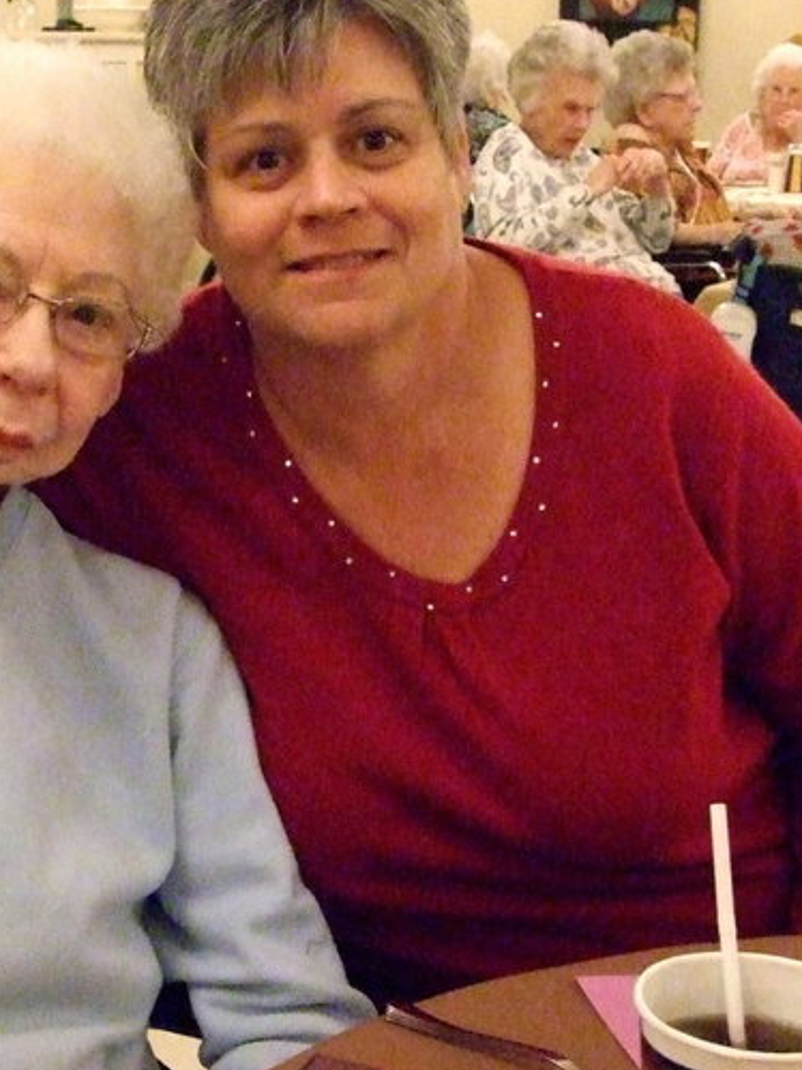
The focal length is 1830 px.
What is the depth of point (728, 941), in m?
0.764
